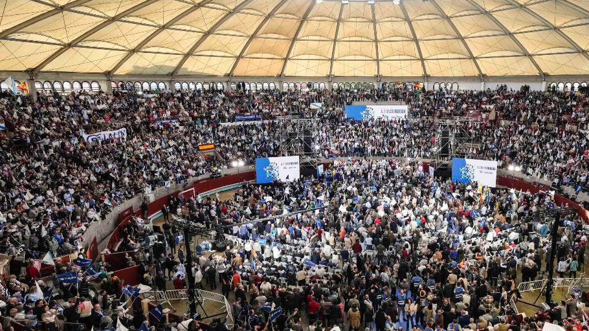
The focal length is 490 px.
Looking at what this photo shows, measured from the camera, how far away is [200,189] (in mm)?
39893

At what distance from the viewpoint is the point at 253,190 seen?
36.2m

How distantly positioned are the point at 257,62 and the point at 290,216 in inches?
1031

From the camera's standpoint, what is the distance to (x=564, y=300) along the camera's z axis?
17.2 m

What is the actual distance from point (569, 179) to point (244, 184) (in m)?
25.7

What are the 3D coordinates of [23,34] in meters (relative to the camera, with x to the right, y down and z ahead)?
(-16.87, -8.27, 34.36)

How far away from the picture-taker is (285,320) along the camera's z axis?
55.8 feet

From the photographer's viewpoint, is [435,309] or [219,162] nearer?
[435,309]

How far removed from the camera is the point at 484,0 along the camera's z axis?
32065mm

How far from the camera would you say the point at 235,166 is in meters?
43.8

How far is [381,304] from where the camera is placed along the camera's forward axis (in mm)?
16796

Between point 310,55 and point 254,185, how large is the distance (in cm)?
1612

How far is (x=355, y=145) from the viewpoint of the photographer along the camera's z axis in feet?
156

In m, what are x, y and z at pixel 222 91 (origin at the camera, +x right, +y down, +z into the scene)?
(-7.08, -7.67, 53.14)

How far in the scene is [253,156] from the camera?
4564cm

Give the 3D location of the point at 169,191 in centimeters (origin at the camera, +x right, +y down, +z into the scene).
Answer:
(-869, 195, 3701)

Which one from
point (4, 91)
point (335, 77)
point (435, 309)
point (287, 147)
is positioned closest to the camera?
point (435, 309)

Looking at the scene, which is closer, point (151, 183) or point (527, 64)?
point (151, 183)

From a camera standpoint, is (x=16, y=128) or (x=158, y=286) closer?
(x=158, y=286)

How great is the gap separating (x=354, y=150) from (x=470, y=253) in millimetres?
26161

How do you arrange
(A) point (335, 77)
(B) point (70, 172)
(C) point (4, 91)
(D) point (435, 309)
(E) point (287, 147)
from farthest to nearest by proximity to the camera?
1. (A) point (335, 77)
2. (E) point (287, 147)
3. (C) point (4, 91)
4. (B) point (70, 172)
5. (D) point (435, 309)

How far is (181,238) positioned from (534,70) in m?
36.8

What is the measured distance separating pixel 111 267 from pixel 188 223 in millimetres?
5726
